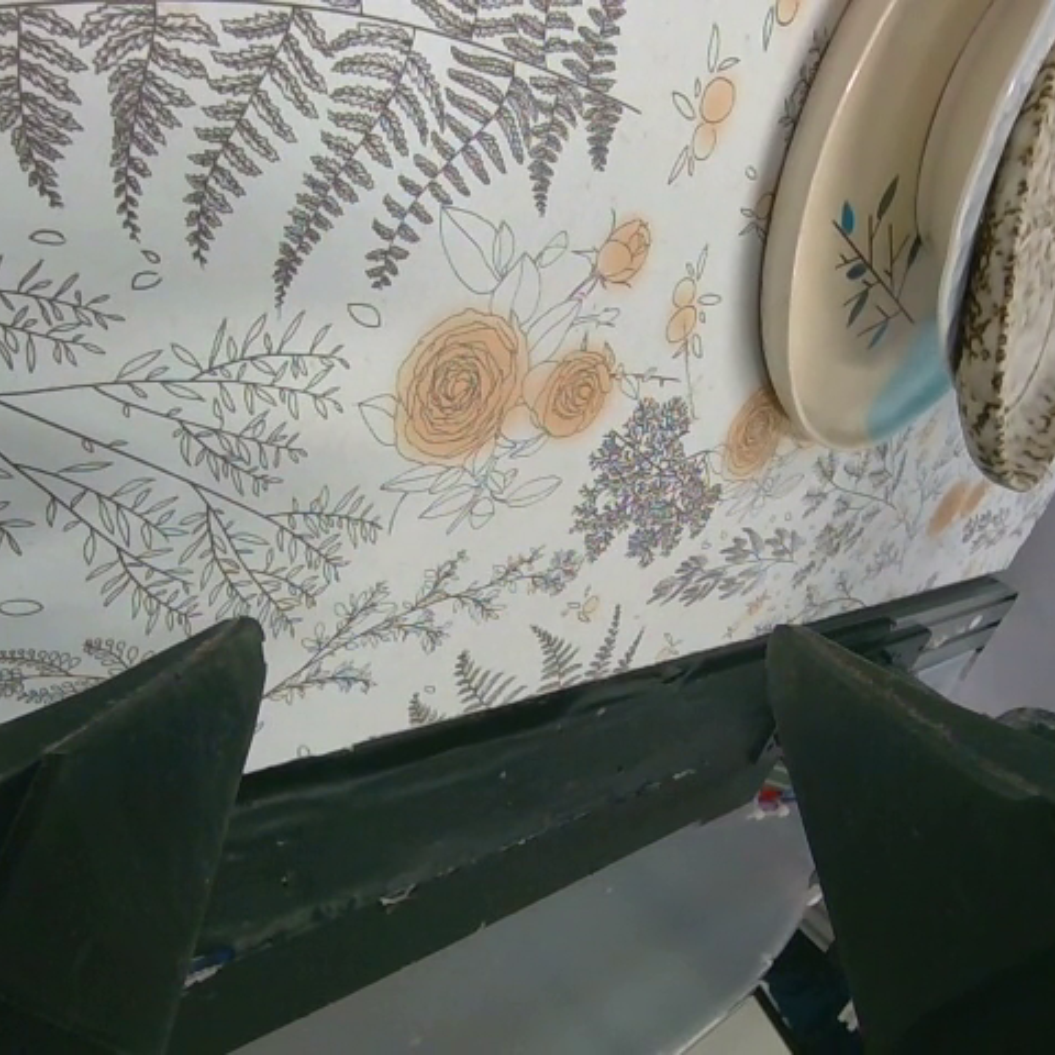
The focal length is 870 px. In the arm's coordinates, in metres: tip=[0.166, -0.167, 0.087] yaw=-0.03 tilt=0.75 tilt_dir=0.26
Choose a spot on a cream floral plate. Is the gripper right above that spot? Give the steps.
Cream floral plate: at (847, 240)
Going straight down, the gripper lands at: (299, 463)
Error right in the picture ≈ 0.191 m
Error up in the picture ≈ 0.009 m
Picture right, in the arm's axes = (cos(yaw), sin(yaw)) = (cos(-0.03), sin(-0.03)) = (1.000, -0.030)
Picture up, in the arm's axes = (-sin(yaw), cos(yaw)) = (0.030, 1.000)
Move = error right × picture right + error up × picture up = 0.191 × (1.000, -0.030) + 0.009 × (0.030, 1.000) = (0.191, 0.003) m
Goal = tip + move = (0.166, -0.167) + (0.191, 0.003) = (0.357, -0.164) m
Length of the move = √(0.191² + 0.003²) = 0.191 m
Lined up (within 0.02 m)? 0.191 ≥ 0.02, so no
